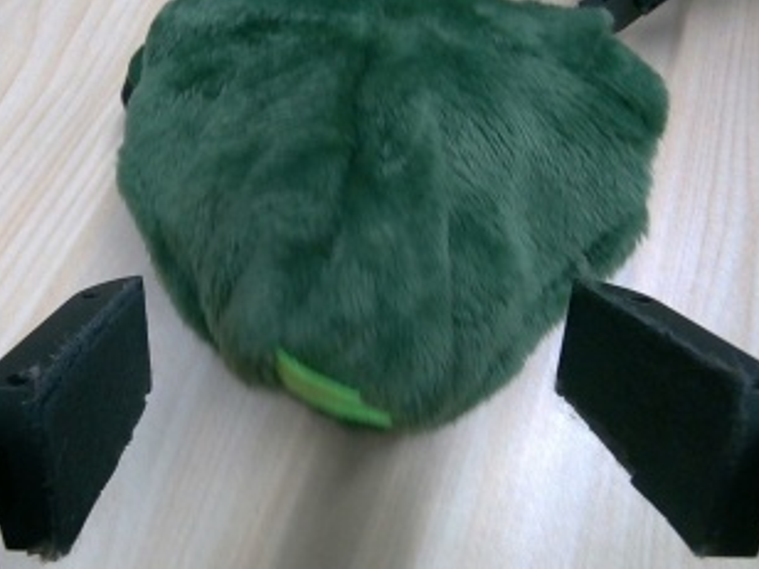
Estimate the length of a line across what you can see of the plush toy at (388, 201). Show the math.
Real size: about 14.1 cm
Endpoints: (119, 154), (634, 244)
Size in the image = sqrt((634 - 119)^2 + (244 - 154)^2) = 523 px
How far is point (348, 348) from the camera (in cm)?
12.1
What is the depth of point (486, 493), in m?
0.155
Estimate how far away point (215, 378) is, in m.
0.171
